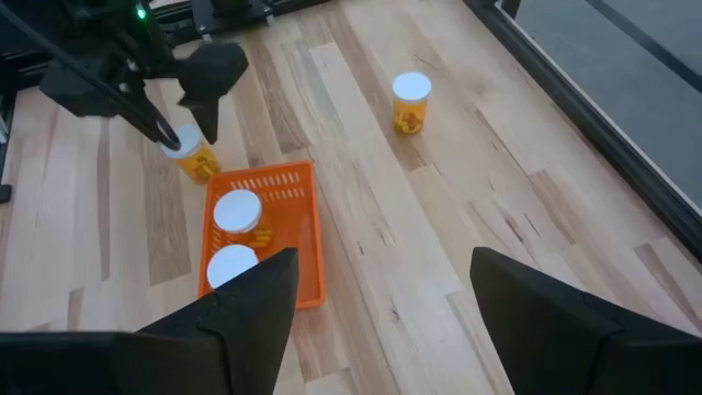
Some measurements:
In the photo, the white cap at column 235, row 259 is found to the left of the gripper.
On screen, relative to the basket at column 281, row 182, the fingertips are lower.
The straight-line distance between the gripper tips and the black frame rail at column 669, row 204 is 41.2cm.
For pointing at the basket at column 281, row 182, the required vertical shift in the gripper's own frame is down.
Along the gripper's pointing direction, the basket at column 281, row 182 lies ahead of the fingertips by 27.7cm.
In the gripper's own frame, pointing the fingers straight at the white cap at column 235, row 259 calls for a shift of 11.4cm left and 10.5cm down.
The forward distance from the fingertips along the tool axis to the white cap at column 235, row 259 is 18.1cm.
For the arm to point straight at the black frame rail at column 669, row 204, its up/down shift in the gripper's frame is 7.8cm down.
